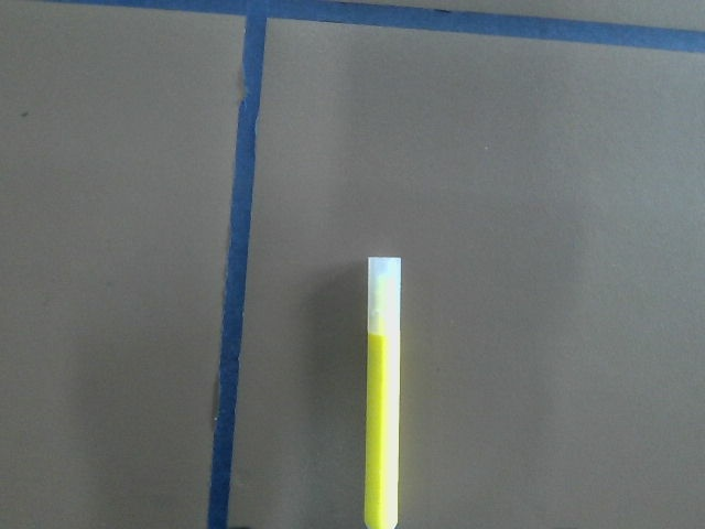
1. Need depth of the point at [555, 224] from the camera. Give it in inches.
9.7 inches
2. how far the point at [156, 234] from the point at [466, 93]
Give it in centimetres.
16.4 centimetres
